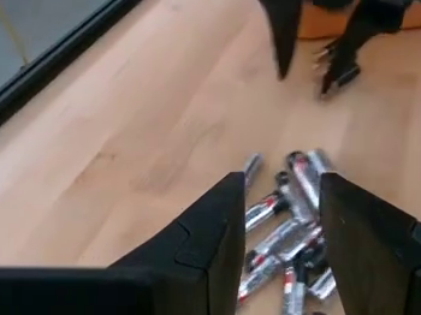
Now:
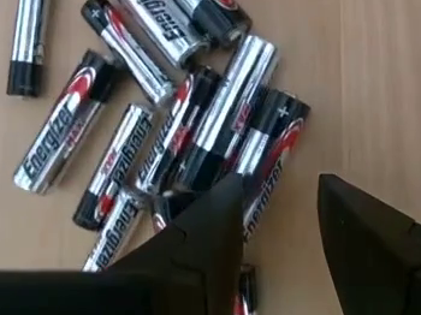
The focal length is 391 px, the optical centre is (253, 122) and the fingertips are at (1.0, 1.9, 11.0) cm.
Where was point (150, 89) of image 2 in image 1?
[298, 216]
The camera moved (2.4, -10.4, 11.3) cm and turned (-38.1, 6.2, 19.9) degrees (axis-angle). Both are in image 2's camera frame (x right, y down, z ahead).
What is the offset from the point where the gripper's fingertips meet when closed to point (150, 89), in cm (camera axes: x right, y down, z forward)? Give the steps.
In image 1: (298, 216)
Lens distortion: small
Corrected for the turn = (298, 216) rotated by (38.1, -6.2, -19.9) degrees = (239, -67)
Disparity in y = -67 - 89 = -156 px
Pixels from centre = -67 - 122 = -189 px
Depth = (focal length * move down - pixels from centre * move ahead) / disparity = (391 * (-10.4) - (-189) * 11.3) / (-156) = (-4066.4 - (-2135.7)) / (-156) = -1930.7 / (-156) = 12.4 cm
Right of the camera = (x - centre x) * depth / focal length = (150 - 253) * 12.4 / 391 = -3.3 cm
Down from the camera = (y - centre y) * depth / focal length = (89 - 122) * 12.4 / 391 = -1.0 cm
From the fingertips = (right, down, depth) - fingertips = (-3.3, -1.0, 12.4) - (1.0, 1.9, 11.0) = (-4.3, -2.9, 1.4) cm
Would the fingertips close on that exact spot? no
